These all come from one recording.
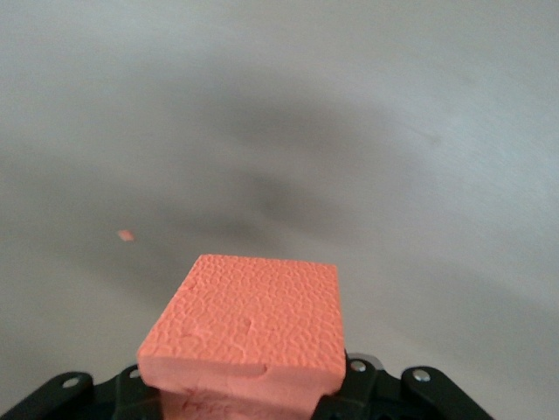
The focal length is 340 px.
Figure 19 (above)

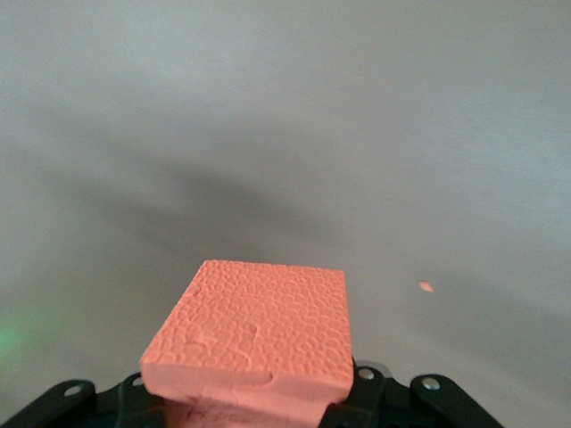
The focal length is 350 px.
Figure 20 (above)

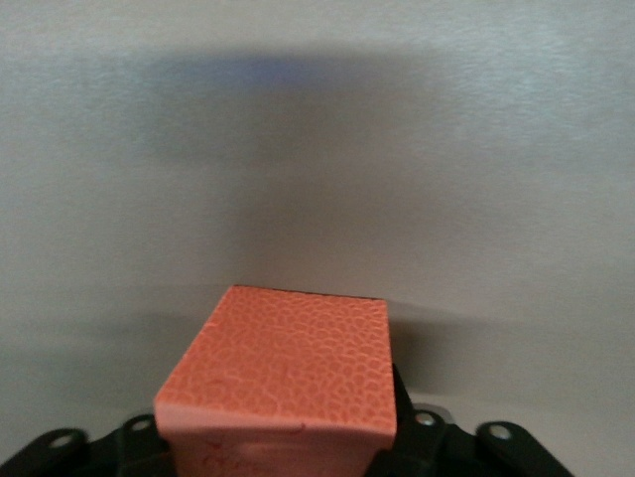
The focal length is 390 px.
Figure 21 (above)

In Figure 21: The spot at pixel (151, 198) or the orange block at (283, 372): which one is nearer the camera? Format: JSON {"estimate": "orange block at (283, 372)"}
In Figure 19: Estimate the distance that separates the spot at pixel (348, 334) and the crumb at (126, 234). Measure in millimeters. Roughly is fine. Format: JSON {"estimate_mm": 246}
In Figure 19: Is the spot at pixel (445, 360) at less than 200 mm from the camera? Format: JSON {"estimate": false}
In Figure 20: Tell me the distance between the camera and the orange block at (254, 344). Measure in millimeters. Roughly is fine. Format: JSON {"estimate_mm": 112}
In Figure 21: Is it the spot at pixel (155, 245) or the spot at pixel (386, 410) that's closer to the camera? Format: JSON {"estimate": "spot at pixel (386, 410)"}
